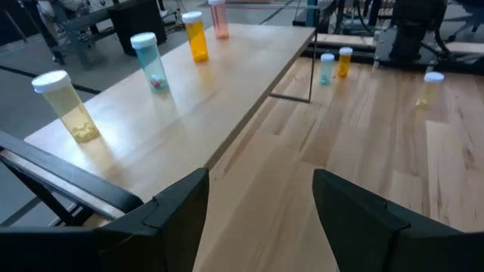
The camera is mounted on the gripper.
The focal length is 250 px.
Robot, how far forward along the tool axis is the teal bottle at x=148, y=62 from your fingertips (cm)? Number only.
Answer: 18.9
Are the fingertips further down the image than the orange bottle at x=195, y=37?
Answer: yes
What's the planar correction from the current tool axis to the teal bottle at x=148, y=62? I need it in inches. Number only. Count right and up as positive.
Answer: -4.6, 1.6
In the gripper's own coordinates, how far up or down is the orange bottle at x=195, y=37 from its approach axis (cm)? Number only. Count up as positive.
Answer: 7.1
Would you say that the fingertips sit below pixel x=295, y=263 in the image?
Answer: no
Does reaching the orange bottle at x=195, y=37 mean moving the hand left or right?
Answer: left
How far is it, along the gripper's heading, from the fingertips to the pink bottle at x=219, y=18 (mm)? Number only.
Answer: 346
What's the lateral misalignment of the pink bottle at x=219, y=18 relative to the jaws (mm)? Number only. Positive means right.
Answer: -51
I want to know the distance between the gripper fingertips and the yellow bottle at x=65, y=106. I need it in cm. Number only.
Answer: 20.0
